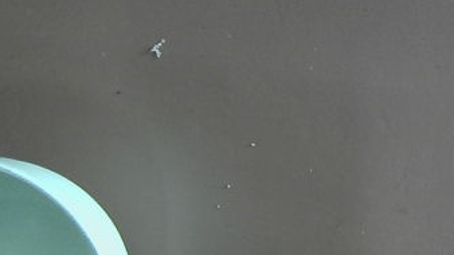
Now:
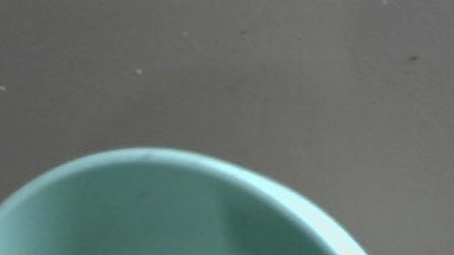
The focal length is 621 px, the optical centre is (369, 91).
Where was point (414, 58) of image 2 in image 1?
[119, 92]
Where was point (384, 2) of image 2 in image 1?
[104, 53]
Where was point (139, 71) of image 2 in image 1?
out of view
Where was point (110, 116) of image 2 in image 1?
out of view
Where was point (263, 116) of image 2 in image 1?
[21, 113]
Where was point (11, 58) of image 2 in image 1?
out of view
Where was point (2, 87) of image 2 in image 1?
out of view
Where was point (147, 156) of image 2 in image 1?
out of view
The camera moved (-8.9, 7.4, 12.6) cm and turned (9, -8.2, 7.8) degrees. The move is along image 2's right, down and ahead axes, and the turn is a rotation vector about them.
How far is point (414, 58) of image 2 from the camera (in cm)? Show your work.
In image 1: (119, 92)
Lens distortion: small
With the camera's turn undone = (119, 92) rotated by (-9, 8.2, -7.8) degrees = (223, 215)
Shift in x = 223 - 414 = -191 px
Pixels from centre = 223 - 369 = -146 px
Depth = (focal length * move right - pixels from centre * move ahead) / shift = (621 * (-8.9) - (-146) * 12.6) / (-191) = (-5526.9 - (-1839.6)) / (-191) = -3687.3 / (-191) = 19.3 cm
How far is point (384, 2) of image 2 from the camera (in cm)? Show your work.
In image 1: (104, 53)
Lens distortion: small
With the camera's turn undone = (104, 53) rotated by (-9, 8.2, -7.8) degrees = (206, 179)
Shift in x = 206 - 384 = -178 px
Pixels from centre = 206 - 369 = -163 px
Depth = (focal length * move right - pixels from centre * move ahead) / shift = (621 * (-8.9) - (-163) * 12.6) / (-178) = (-5526.9 - (-2053.8)) / (-178) = -3473.1 / (-178) = 19.5 cm
